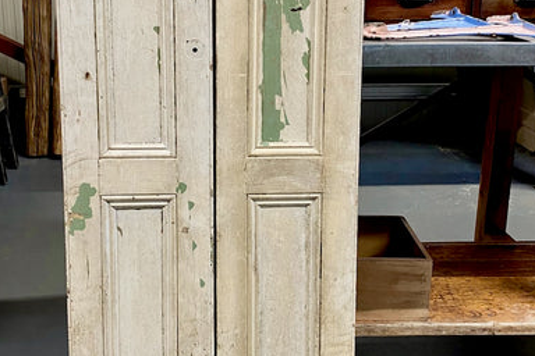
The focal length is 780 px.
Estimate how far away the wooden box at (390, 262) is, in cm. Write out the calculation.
Opposite edges: (394, 216), (394, 320)
Physical size: about 29.0 cm
Size in the image = 320 - 216 = 104 px
Distance from the camera = focal length * physical size / size in the image = 780 * 29.0 / 104 = 217.5 cm
